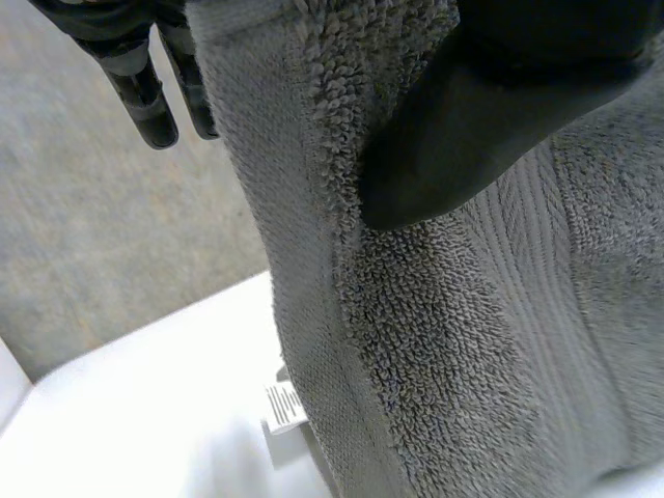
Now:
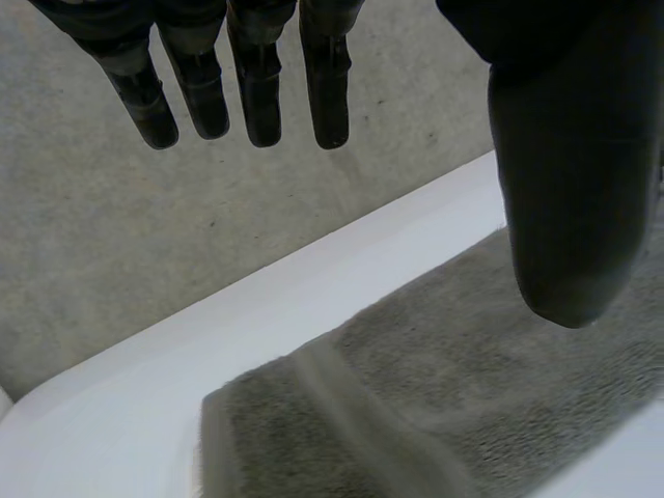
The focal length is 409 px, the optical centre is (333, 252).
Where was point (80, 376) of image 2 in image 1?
[104, 358]
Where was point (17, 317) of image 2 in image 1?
[40, 297]
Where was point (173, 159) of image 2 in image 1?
[206, 147]
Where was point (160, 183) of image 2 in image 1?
[191, 170]
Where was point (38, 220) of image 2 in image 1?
[69, 200]
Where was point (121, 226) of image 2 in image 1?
[150, 211]
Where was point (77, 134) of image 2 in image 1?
[114, 116]
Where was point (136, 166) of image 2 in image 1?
[169, 152]
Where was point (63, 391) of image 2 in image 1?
[89, 372]
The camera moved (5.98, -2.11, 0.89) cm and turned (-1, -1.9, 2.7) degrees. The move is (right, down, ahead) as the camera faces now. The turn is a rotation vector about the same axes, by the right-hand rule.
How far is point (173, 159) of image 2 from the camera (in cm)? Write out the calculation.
Same point in image 1: (206, 147)
Lens distortion: small
With the camera's turn undone = (206, 147) rotated by (1, 1.9, -2.7) degrees = (215, 146)
Parallax in x = 215 - 173 = 42 px
Pixels from centre = 215 - 333 = -118 px
Depth = (focal length · move right - pixels from centre · move ahead) / parallax = (409 · 5.98 - (-118) · 0.89) / 42 = (2445.82 - (-105.02)) / 42 = 2550.84 / 42 = 60.7 cm
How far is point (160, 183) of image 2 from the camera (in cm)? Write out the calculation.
Same point in image 1: (191, 170)
Lens distortion: small
With the camera's turn undone = (191, 170) rotated by (1, 1.9, -2.7) degrees = (202, 170)
Parallax in x = 202 - 160 = 42 px
Pixels from centre = 202 - 333 = -131 px
Depth = (focal length · move right - pixels from centre · move ahead) / parallax = (409 · 5.98 - (-131) · 0.89) / 42 = (2445.82 - (-116.59)) / 42 = 2562.41 / 42 = 61.0 cm
